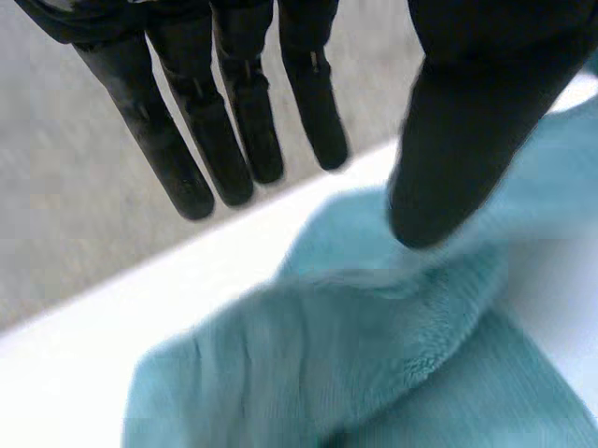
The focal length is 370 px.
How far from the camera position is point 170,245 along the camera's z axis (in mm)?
612

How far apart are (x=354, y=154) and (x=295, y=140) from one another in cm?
12.9

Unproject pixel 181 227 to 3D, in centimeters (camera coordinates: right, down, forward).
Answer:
(-19.8, 0.0, 61.5)

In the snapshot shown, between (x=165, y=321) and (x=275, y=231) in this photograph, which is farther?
(x=275, y=231)

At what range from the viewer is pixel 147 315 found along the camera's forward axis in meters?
0.443

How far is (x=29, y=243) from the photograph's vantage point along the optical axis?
52.9 centimetres

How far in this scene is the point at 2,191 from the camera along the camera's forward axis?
503mm

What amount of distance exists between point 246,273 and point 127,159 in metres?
0.284

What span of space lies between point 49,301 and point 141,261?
0.142 meters

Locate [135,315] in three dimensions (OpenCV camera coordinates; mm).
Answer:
(-204, 109, 451)

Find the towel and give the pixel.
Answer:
(355, 355)

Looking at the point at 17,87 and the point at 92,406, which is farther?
the point at 17,87

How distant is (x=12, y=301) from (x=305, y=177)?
0.502m

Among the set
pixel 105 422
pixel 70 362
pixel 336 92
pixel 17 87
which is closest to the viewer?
pixel 105 422

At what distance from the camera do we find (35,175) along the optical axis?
51.6 centimetres

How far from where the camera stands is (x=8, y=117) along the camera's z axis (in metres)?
0.490

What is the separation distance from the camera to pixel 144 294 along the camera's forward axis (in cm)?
49.7

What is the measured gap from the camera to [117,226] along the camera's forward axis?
0.573 m
